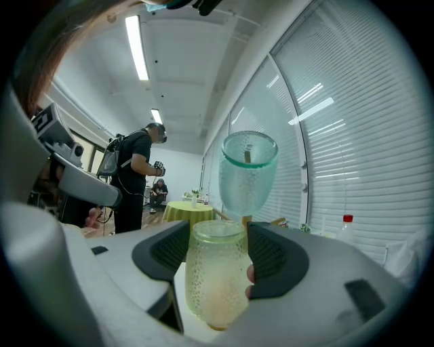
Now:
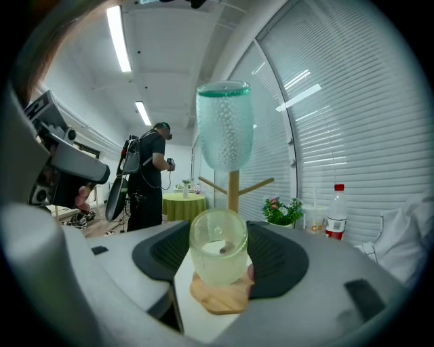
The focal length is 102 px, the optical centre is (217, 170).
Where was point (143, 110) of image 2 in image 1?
[158, 117]
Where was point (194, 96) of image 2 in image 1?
[208, 108]
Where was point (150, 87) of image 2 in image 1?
[167, 96]
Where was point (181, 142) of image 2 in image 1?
[192, 151]
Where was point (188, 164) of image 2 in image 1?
[198, 173]
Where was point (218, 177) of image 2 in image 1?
hidden
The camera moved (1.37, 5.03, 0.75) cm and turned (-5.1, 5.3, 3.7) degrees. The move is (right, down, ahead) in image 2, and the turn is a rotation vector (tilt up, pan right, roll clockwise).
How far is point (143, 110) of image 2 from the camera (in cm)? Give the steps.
Match in image 1: (158, 117)
Lens distortion: too large to triangulate
Depth ~ 219.8 cm
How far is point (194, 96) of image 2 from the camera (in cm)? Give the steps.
Match in image 1: (208, 108)
Lens distortion: too large to triangulate
Depth ~ 257.1 cm
